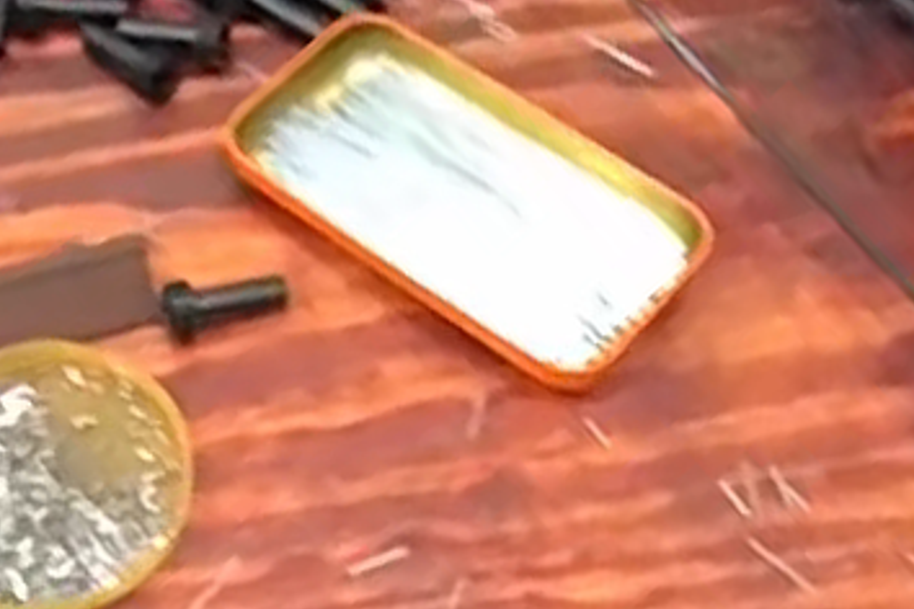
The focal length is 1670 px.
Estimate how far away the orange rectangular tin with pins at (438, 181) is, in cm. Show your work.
Opposite edges: (279, 70), (653, 322)
True size ≈ 14.1 cm
Size in pixels = √((653 − 279)² + (322 − 70)²) = 451 px
Distance = focal length × true size / size in pixels = 1670 × 14.1 / 451 = 52.2 cm
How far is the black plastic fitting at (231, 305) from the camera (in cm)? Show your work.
Opposite edges: (165, 321), (285, 278)
True size ≈ 3.9 cm
Size in pixels = √((285 − 165)² + (321 − 278)²) = 127 px
Distance = focal length × true size / size in pixels = 1670 × 3.9 / 127 = 51.3 cm
